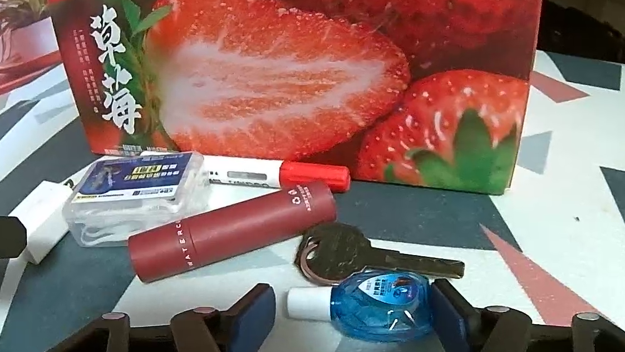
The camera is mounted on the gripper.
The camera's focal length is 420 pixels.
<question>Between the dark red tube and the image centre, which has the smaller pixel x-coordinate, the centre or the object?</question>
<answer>The object</answer>
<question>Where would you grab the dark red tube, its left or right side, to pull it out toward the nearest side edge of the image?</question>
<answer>Left</answer>
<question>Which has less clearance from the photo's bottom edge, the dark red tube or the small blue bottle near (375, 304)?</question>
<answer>The small blue bottle</answer>
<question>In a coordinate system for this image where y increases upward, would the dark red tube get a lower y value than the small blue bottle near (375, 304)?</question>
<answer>No</answer>
